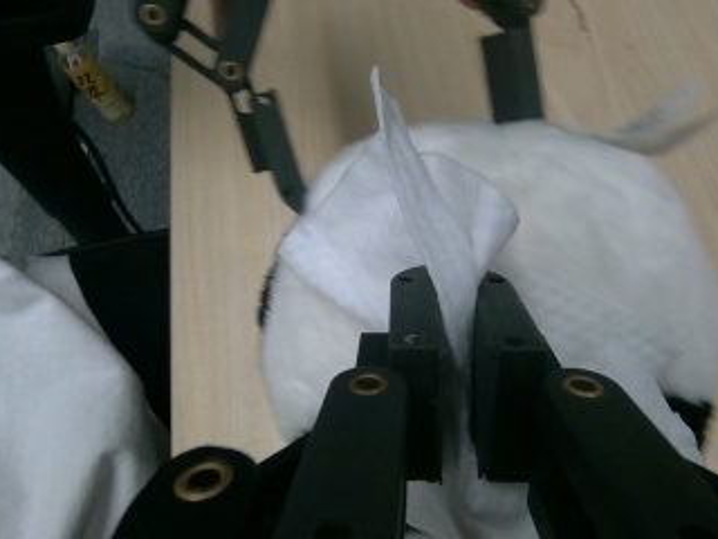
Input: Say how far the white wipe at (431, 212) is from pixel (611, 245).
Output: Around 2.3 inches, point to point.
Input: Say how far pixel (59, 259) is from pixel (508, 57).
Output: Around 13.8 inches, point to point.
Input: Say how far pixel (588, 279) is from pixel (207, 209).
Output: Around 8.5 inches, point to point.
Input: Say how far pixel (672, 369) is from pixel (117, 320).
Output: Around 13.5 inches, point to point.
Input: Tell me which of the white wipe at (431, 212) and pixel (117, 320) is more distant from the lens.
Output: Pixel (117, 320), I'd say.
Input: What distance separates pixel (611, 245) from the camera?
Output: 4.9 inches or so.
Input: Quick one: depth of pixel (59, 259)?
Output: 14.7 inches.
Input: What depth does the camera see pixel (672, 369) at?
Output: Maybe 4.5 inches.
